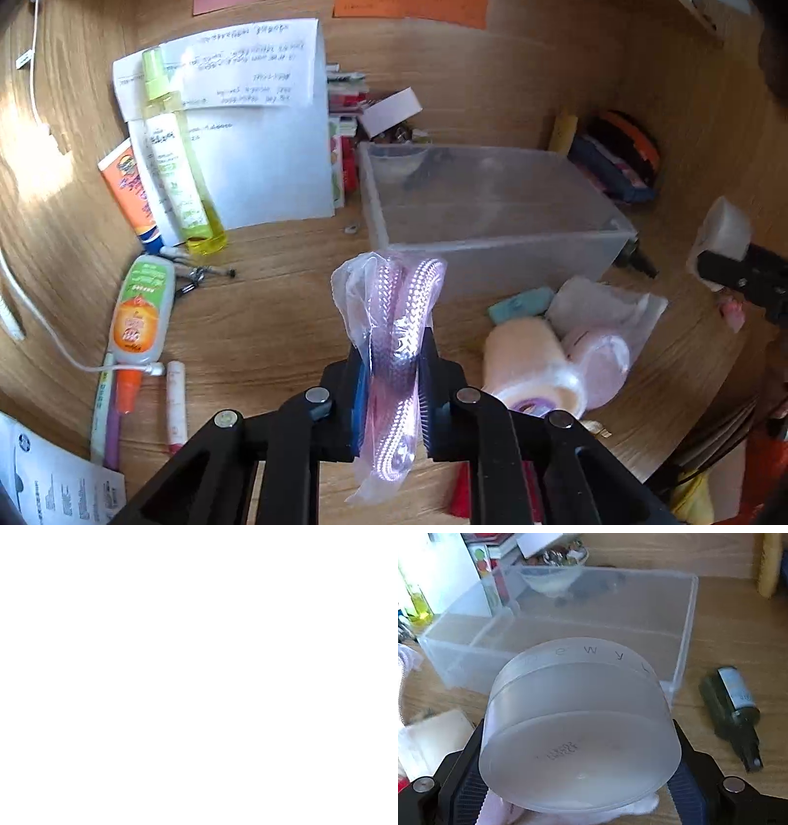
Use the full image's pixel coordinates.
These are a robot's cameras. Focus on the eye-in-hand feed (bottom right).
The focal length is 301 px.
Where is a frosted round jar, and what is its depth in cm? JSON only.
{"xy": [577, 726], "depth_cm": 7.4}
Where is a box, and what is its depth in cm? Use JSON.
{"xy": [582, 624], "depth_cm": 38.1}
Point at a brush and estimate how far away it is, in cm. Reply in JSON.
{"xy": [772, 561], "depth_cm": 31.9}
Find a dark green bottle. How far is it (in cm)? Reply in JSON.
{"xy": [731, 710], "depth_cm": 20.4}
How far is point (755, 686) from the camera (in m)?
0.256
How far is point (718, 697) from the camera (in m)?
0.220
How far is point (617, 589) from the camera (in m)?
0.339
